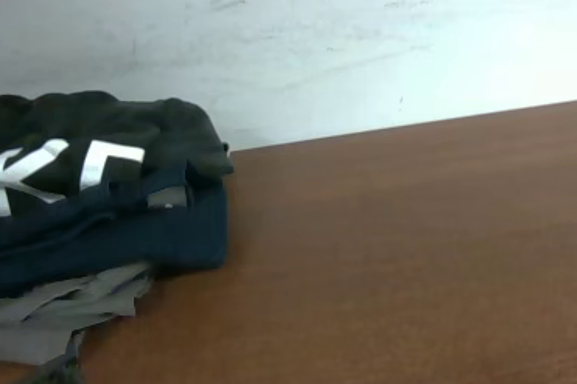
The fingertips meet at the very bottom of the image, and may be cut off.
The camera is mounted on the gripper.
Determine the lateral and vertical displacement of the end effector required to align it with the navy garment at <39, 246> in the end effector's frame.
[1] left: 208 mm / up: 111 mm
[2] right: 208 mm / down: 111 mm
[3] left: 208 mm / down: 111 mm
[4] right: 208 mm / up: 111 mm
3
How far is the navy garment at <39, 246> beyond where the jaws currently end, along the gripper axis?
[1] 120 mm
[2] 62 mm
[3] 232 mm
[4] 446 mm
3
